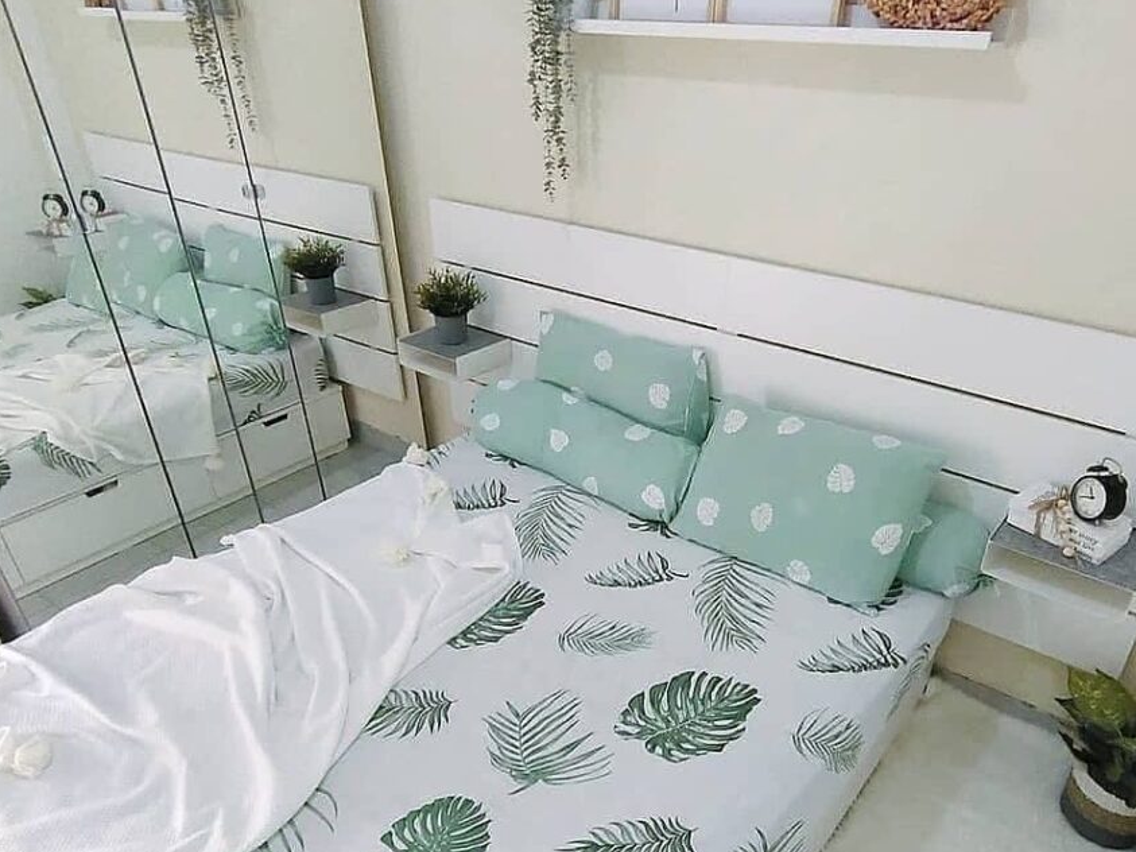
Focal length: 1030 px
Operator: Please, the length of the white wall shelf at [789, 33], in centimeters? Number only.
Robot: 78.8
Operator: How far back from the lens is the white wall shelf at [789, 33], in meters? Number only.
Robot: 1.989
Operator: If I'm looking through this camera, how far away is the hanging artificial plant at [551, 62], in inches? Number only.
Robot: 94.9
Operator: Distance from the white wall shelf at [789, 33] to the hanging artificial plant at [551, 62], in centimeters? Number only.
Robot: 65.5
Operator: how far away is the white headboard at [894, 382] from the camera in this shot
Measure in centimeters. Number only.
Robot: 225.2
